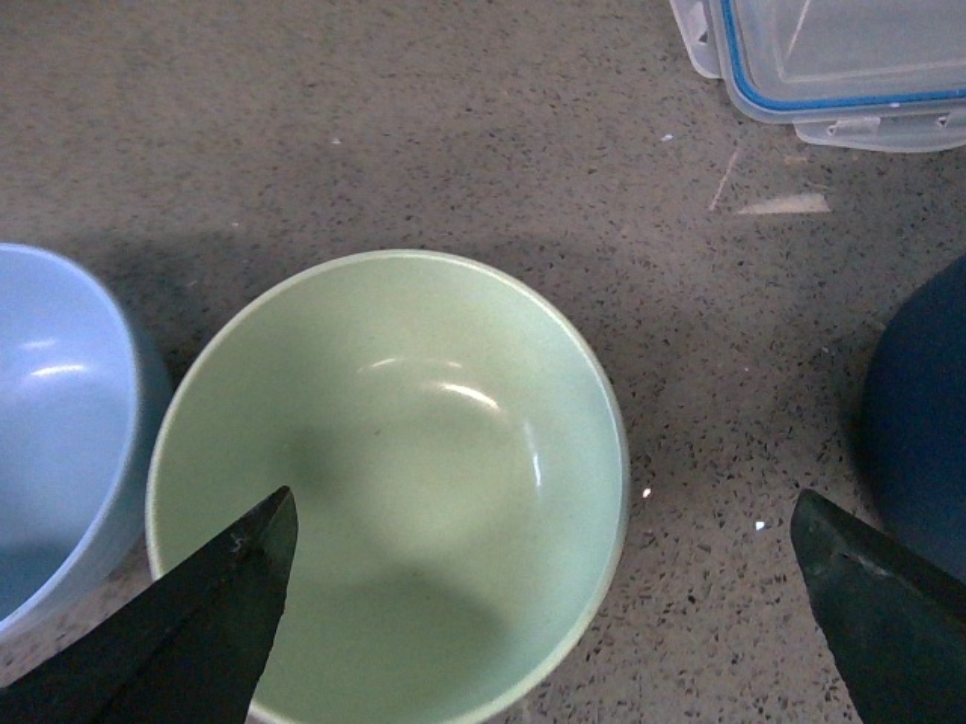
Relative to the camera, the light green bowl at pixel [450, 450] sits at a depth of 211mm.
